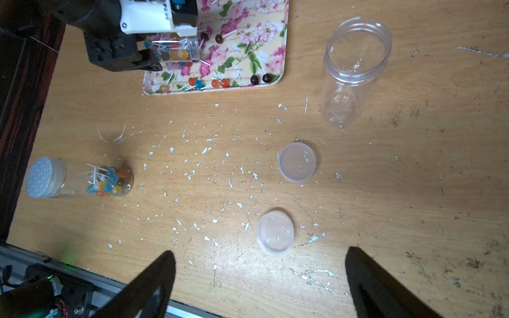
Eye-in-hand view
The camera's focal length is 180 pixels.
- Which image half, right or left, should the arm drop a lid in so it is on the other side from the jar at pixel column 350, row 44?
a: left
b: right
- a
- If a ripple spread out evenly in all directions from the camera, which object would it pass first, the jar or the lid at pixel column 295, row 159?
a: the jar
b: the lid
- a
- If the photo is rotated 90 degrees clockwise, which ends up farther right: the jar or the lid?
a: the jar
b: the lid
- a
